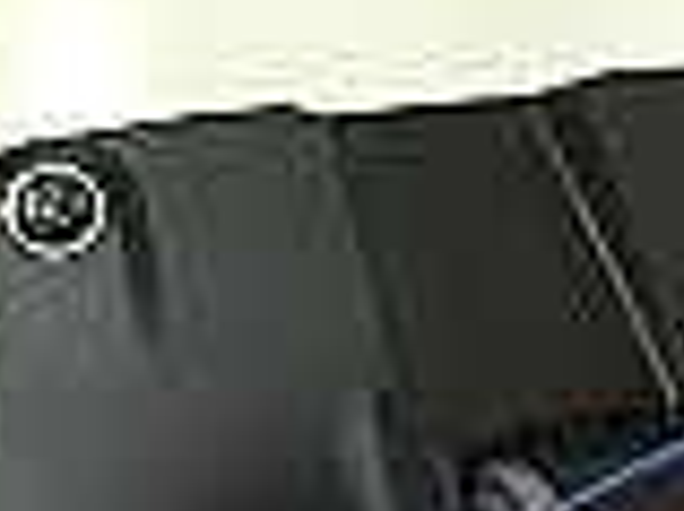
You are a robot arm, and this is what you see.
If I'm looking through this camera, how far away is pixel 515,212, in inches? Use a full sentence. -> The estimated depth of pixel 515,212 from the camera is 21.0 inches.
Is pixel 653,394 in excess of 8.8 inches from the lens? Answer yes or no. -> yes
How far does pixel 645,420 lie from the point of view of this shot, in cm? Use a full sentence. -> The estimated depth of pixel 645,420 from the camera is 44.4 centimeters.
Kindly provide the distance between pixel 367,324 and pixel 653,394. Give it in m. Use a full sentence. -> Pixel 653,394 lies at a distance from pixel 367,324 of about 0.193 meters.
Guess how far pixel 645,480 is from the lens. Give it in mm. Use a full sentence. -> Seen from the camera, pixel 645,480 lies at a depth of 369 millimeters.
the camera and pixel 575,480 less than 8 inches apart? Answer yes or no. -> no
